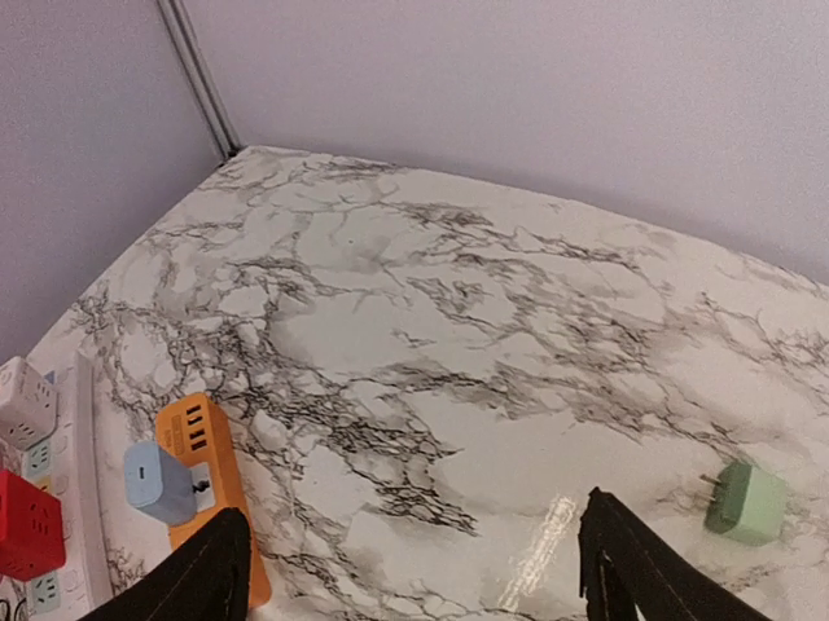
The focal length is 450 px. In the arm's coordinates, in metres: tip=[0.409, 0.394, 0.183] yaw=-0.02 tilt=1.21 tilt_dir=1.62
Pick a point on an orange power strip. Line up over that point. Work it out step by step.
Orange power strip: pixel (191, 427)
Where the gripper would land: (458, 599)
Gap right in the picture ≈ -0.179 m
Gap up in the picture ≈ 0.108 m
Picture right, in the arm's axes = (cos(yaw), sin(yaw)) = (cos(-0.02), sin(-0.02)) = (1.000, -0.020)
Picture up, in the arm's axes = (-sin(yaw), cos(yaw)) = (0.020, 1.000)
Move = gap right · picture right + gap up · picture up = -0.179 · (1.000, -0.020) + 0.108 · (0.020, 1.000) = (-0.177, 0.112) m
Goal = tip + move = (0.409, 0.394) + (-0.177, 0.112) = (0.232, 0.506) m
Distance to move = √((-0.177)² + 0.112²) = 0.209 m
Already lined up (within 0.02 m)? 0.209 ≥ 0.02, so no
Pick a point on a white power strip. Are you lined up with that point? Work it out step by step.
White power strip: pixel (58, 465)
Where the gripper would land: (458, 599)
Gap right in the picture ≈ -0.319 m
Gap up in the picture ≈ 0.072 m
Picture right, in the arm's axes = (cos(yaw), sin(yaw)) = (cos(-0.02), sin(-0.02)) = (1.000, -0.020)
Picture up, in the arm's axes = (-sin(yaw), cos(yaw)) = (0.020, 1.000)
Move = gap right · picture right + gap up · picture up = -0.319 · (1.000, -0.020) + 0.072 · (0.020, 1.000) = (-0.318, 0.078) m
Goal = tip + move = (0.409, 0.394) + (-0.318, 0.078) = (0.091, 0.472) m
Distance to move = √((-0.318)² + 0.078²) = 0.327 m
Lined up (within 0.02 m)? 0.327 ≥ 0.02, so no
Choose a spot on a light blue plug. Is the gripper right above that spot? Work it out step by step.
Light blue plug: pixel (159, 481)
Where the gripper would land: (458, 599)
Gap right in the picture ≈ -0.159 m
Gap up in the picture ≈ 0.050 m
Picture right, in the arm's axes = (cos(yaw), sin(yaw)) = (cos(-0.02), sin(-0.02)) = (1.000, -0.020)
Picture up, in the arm's axes = (-sin(yaw), cos(yaw)) = (0.020, 1.000)
Move = gap right · picture right + gap up · picture up = -0.159 · (1.000, -0.020) + 0.050 · (0.020, 1.000) = (-0.158, 0.053) m
Goal = tip + move = (0.409, 0.394) + (-0.158, 0.053) = (0.251, 0.447) m
Distance to move = √((-0.158)² + 0.053²) = 0.167 m
Lined up (within 0.02 m)? 0.167 ≥ 0.02, so no
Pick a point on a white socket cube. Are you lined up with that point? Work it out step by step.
White socket cube: pixel (27, 395)
Where the gripper would land: (458, 599)
Gap right in the picture ≈ -0.343 m
Gap up in the picture ≈ 0.114 m
Picture right, in the arm's axes = (cos(yaw), sin(yaw)) = (cos(-0.02), sin(-0.02)) = (1.000, -0.020)
Picture up, in the arm's axes = (-sin(yaw), cos(yaw)) = (0.020, 1.000)
Move = gap right · picture right + gap up · picture up = -0.343 · (1.000, -0.020) + 0.114 · (0.020, 1.000) = (-0.341, 0.121) m
Goal = tip + move = (0.409, 0.394) + (-0.341, 0.121) = (0.068, 0.515) m
Distance to move = √((-0.341)² + 0.121²) = 0.362 m
Lined up (within 0.02 m)? 0.362 ≥ 0.02, so no
